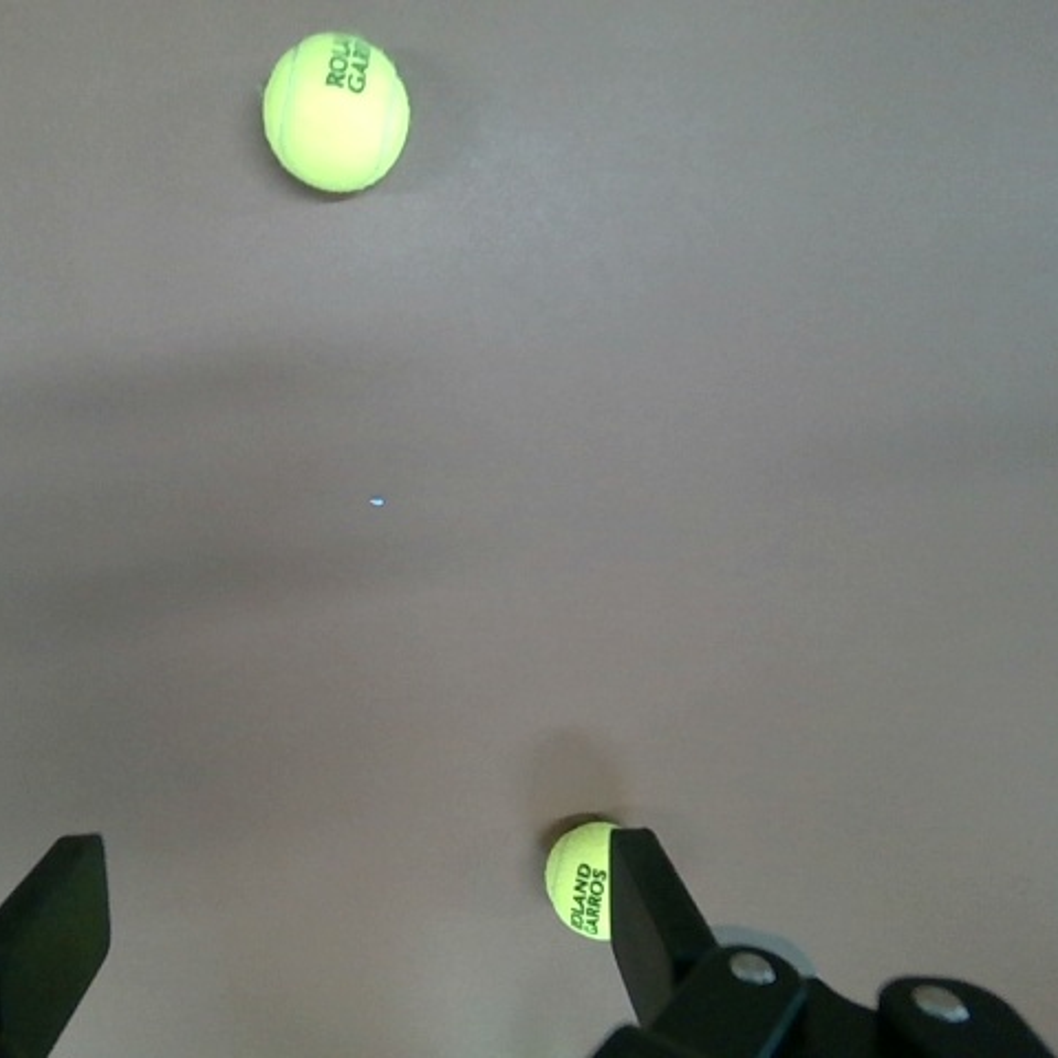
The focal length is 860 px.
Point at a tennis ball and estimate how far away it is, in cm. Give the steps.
Pixel: (333, 98)
Endpoints: (302, 181), (370, 45)
Size in the image = √((370 - 302)² + (181 - 45)²) = 152 px
Physical size ≈ 6.6 cm
Depth = focal length · physical size / size in the image = 860 · 6.6 / 152 = 37.3 cm
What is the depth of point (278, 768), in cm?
53.0
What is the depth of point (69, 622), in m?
0.495
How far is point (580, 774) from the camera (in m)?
0.547
